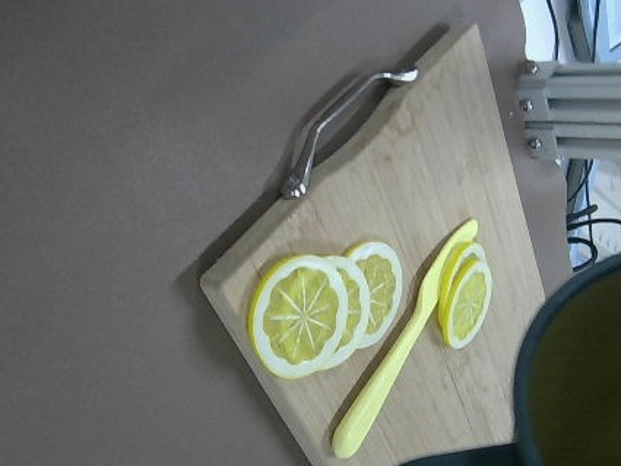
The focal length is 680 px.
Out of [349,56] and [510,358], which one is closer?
[349,56]

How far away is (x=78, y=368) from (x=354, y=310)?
13.8 cm

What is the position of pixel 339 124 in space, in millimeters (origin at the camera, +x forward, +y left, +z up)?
(358, -15, 57)

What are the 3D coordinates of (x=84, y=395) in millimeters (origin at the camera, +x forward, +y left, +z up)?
(274, 90, -64)

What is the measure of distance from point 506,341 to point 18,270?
13.99 inches

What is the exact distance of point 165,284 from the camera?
29.5cm

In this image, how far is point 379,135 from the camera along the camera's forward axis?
0.359 meters

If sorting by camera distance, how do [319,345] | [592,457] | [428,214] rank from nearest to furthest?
[592,457] → [319,345] → [428,214]

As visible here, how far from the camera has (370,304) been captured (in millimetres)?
355

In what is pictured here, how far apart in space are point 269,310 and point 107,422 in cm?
8.2

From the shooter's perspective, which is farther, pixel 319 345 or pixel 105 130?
pixel 319 345

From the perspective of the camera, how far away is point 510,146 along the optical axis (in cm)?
48.2

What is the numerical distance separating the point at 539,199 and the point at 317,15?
0.886 ft

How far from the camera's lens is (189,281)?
0.303m

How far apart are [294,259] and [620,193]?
2.304ft

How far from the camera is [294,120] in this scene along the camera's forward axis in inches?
13.27

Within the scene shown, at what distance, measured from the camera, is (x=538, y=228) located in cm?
53.2

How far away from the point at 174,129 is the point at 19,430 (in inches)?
5.16

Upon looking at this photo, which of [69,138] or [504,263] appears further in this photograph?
[504,263]

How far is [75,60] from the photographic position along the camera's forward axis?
25.4 cm

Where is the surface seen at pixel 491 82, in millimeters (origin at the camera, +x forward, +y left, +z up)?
(458, -123, 103)

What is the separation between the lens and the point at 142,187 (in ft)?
0.921

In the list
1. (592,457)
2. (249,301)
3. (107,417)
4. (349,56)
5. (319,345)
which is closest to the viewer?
(592,457)
